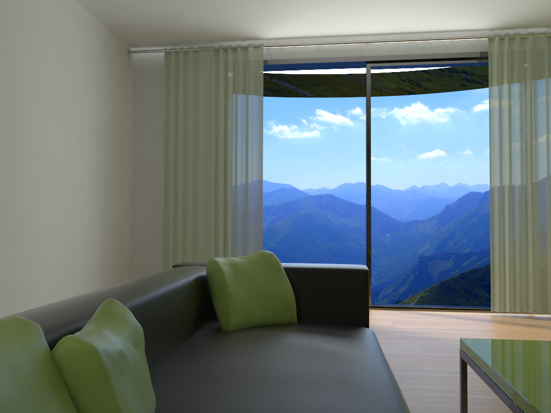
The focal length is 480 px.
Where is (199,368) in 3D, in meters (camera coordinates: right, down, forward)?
(-0.25, 0.53, 1.56)

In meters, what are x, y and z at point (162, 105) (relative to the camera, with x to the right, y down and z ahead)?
(-1.17, -1.05, 4.95)

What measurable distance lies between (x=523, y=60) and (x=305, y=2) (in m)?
2.14

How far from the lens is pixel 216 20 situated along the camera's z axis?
4.24 meters

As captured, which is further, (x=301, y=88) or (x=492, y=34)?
(x=301, y=88)

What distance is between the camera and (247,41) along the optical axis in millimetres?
4744

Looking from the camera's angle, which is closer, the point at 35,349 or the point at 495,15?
the point at 35,349

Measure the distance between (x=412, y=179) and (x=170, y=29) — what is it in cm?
742

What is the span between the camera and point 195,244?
15.6ft

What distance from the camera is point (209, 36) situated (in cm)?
462

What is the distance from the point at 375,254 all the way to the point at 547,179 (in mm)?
6528

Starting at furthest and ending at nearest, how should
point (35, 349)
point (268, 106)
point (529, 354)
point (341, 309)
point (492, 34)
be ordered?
point (268, 106) → point (492, 34) → point (341, 309) → point (529, 354) → point (35, 349)

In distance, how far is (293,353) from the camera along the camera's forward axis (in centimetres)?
173

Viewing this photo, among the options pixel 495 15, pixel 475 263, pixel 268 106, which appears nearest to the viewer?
pixel 495 15

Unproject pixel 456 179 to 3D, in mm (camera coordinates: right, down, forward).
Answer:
(3908, -586, 10299)

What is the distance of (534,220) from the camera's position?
4.33 metres

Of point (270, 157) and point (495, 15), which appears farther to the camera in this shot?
point (270, 157)

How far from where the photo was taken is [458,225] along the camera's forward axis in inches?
404

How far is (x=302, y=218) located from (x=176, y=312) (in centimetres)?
911

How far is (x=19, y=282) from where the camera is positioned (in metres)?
3.18

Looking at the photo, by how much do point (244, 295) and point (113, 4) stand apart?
299cm

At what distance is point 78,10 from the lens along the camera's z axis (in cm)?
391

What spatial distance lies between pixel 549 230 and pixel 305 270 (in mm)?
3012
